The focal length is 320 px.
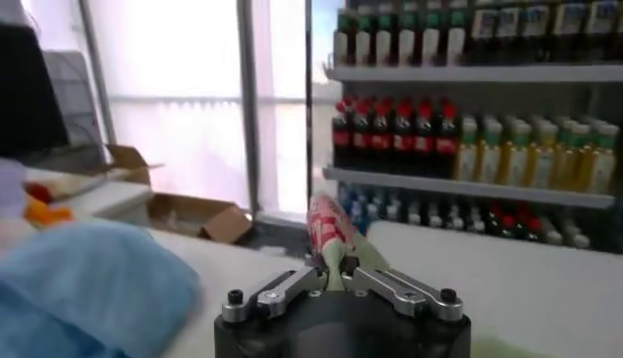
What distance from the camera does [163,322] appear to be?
0.326 metres

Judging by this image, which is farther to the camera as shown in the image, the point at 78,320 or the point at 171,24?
the point at 171,24

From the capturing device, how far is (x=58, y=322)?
274 millimetres

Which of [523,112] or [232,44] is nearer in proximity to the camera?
[523,112]

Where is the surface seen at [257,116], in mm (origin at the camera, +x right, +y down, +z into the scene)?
(-312, -358, 1746)

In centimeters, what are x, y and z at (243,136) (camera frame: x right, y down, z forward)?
(-39.5, -25.2, 178.8)

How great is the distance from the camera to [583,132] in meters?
0.896

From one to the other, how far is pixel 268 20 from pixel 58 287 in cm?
153.6

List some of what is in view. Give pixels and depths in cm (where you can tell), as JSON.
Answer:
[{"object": "cardboard box", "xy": [200, 216]}, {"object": "blue cloth", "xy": [89, 281], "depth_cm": 29.8}]

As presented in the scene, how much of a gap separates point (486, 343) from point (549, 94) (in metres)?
1.042

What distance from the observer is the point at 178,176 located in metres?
1.928

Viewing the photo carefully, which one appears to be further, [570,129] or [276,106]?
[276,106]

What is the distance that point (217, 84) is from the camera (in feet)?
5.460

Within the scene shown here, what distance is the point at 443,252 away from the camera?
1.591ft

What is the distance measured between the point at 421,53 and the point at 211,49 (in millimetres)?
1083

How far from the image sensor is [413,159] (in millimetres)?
1069

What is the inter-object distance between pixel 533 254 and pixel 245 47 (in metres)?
1.442

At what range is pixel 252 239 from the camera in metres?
2.004
